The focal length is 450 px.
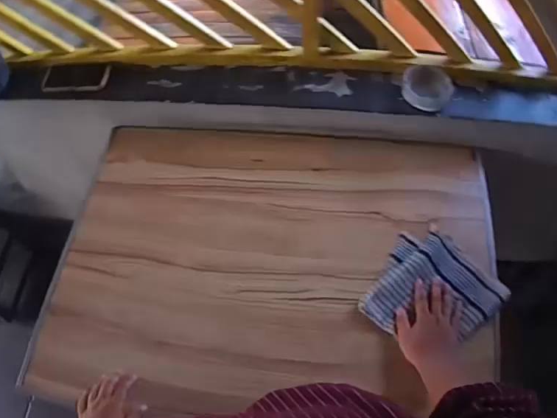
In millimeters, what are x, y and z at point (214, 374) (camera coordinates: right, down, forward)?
(-92, 263, 677)

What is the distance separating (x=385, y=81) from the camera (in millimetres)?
916

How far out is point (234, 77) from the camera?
0.94 meters

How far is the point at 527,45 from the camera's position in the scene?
1170 millimetres

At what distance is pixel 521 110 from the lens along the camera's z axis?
35.14 inches

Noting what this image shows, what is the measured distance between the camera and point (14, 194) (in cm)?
132.7

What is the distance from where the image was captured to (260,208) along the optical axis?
86.7 cm

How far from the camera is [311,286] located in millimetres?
771

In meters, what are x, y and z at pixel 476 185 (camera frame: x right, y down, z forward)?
(0.410, -0.038, 0.869)

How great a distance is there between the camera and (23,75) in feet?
3.21

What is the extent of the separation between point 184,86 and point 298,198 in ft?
1.15

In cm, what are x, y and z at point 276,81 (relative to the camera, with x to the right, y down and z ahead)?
(-0.1, -26.5, 92.4)

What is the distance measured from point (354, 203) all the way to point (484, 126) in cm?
34.6

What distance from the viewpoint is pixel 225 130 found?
3.117 ft
